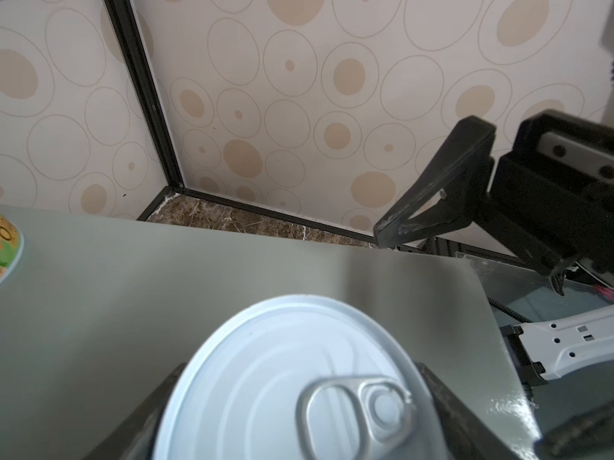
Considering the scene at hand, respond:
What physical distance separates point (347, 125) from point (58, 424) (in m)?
0.548

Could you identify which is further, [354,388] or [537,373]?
[537,373]

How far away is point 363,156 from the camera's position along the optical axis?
0.581 metres

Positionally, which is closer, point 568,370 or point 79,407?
point 79,407

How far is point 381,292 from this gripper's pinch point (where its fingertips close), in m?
0.089

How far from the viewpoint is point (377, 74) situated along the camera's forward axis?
0.461 m

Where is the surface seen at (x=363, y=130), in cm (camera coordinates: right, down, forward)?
(11.7, -19.4, 53.8)

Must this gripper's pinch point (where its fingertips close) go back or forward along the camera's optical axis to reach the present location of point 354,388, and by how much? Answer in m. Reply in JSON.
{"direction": "back", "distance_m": 0.022}

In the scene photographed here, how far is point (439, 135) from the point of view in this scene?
1.675ft

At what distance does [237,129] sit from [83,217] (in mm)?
474

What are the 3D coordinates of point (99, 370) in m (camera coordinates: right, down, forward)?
(-0.102, 0.064, 0.124)

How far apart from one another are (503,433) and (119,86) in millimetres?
718

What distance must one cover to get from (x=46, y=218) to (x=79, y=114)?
1.329ft

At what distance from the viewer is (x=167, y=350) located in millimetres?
133

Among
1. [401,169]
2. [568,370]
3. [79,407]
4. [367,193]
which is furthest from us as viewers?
[367,193]

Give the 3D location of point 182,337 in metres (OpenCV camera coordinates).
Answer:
(-0.067, 0.054, 0.137)

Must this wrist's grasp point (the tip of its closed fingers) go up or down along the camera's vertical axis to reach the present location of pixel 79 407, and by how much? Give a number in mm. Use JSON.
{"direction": "down", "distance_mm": 25}

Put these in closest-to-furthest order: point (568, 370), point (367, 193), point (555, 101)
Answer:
1. point (568, 370)
2. point (555, 101)
3. point (367, 193)

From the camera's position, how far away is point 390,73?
0.455 metres

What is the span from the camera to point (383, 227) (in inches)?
5.65

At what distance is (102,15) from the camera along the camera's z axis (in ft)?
1.478

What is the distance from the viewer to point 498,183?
15.8 cm

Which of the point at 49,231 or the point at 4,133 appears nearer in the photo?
the point at 49,231

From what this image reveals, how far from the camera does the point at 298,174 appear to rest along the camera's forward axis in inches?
25.83

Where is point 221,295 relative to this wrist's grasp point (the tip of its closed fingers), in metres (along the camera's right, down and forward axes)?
(-0.049, -0.014, 0.061)

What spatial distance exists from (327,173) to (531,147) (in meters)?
0.505

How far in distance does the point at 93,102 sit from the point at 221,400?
2.007ft
